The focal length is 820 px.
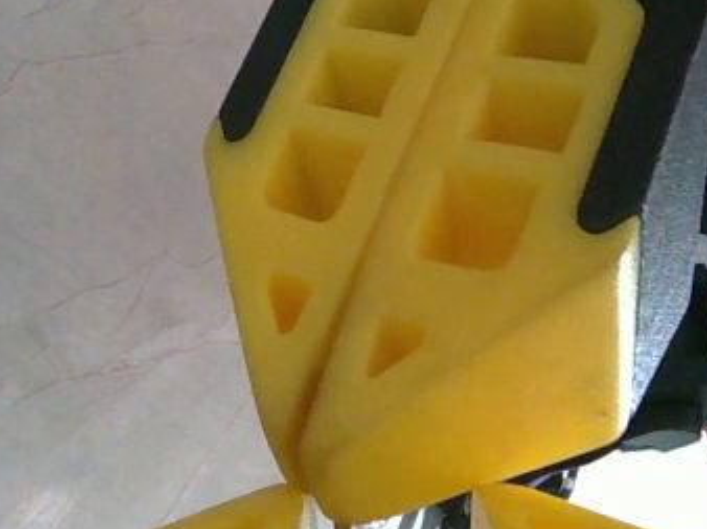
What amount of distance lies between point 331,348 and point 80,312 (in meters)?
0.225

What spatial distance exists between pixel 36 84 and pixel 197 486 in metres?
0.157

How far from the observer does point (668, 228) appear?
0.279 feet

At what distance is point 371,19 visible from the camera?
3.84 inches

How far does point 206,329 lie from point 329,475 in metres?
0.259

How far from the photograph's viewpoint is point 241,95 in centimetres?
9.5

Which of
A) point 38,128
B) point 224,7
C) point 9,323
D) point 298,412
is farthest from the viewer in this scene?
point 224,7

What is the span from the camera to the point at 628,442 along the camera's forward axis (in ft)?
1.430

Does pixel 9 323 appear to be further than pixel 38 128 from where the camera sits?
No

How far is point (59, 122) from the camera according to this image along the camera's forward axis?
0.294 meters

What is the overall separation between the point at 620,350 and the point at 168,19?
0.307m

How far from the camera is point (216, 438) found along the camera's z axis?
0.326 metres

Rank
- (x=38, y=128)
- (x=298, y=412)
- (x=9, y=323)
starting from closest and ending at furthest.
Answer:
(x=298, y=412)
(x=9, y=323)
(x=38, y=128)

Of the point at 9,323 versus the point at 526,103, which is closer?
the point at 526,103

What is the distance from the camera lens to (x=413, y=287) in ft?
0.259

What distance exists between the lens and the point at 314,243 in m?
0.084

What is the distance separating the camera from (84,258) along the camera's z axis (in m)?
0.292

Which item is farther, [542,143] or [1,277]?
[1,277]

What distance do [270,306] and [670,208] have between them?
4.2cm

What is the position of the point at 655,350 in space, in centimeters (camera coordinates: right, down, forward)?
(3.6, 1.0, 9.6)

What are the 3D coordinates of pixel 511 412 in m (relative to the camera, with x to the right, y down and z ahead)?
(0.016, 0.015, 0.082)

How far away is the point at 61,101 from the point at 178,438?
0.130 m

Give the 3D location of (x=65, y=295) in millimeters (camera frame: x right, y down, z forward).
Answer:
(-97, 10, 283)
